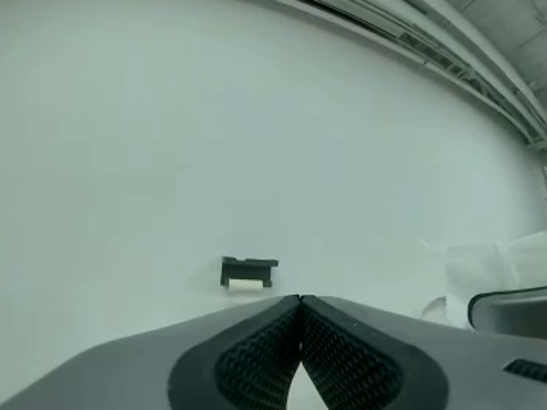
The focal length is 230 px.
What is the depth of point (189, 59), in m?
0.92
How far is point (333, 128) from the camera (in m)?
1.11
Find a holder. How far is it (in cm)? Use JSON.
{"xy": [248, 274], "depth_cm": 76.2}
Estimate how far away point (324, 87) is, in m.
1.17
